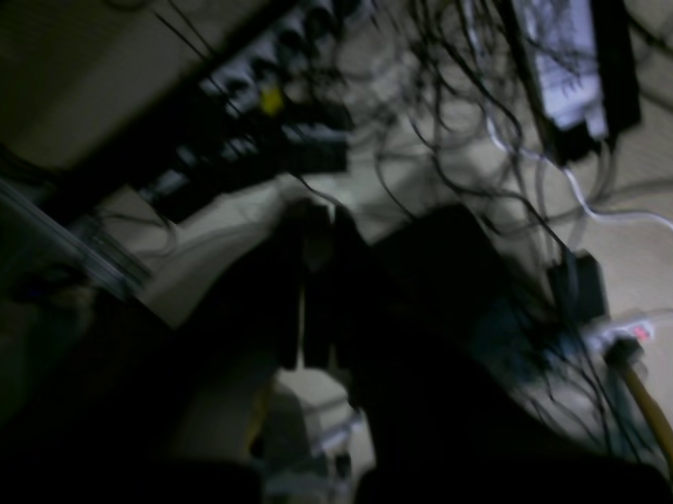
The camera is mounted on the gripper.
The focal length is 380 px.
Between the spot at pixel column 660, row 182 and the spot at pixel column 667, row 22, what's the distance, in millimetres?
About 68 millimeters
If I'm looking through this camera, how far away is the spot at pixel column 613, row 178, in millimetres?
About 180 millimeters
depth check: the spot at pixel column 644, row 162 beyond the spot at pixel column 667, row 22?
Yep
At what distance from the camera does the spot at pixel column 660, row 182 appear, in millimetres?
About 180 millimeters
If you stretched a string from the spot at pixel column 613, row 178 straight to the spot at pixel column 644, row 162, how long would it be, in millimetres?
About 13 millimeters
